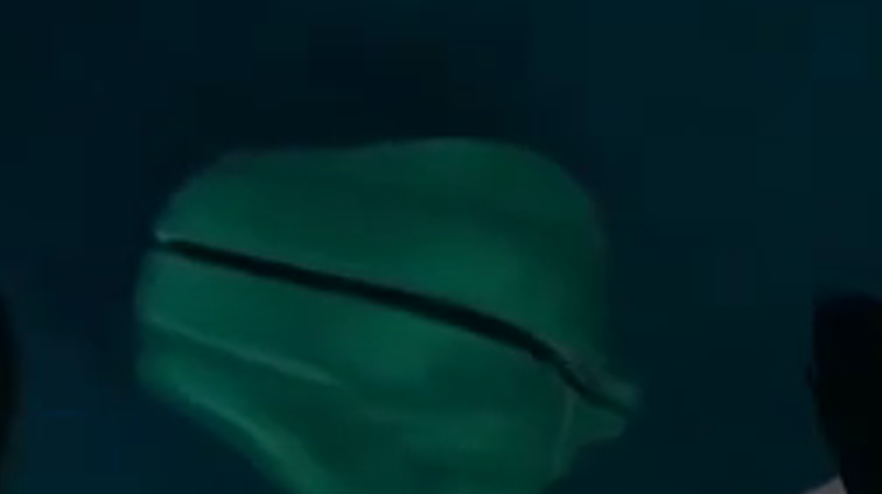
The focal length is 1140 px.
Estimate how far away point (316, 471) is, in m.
0.12
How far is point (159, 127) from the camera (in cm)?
14.0
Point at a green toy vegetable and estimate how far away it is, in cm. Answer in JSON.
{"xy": [379, 355], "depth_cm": 11.7}
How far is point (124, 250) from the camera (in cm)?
14.6
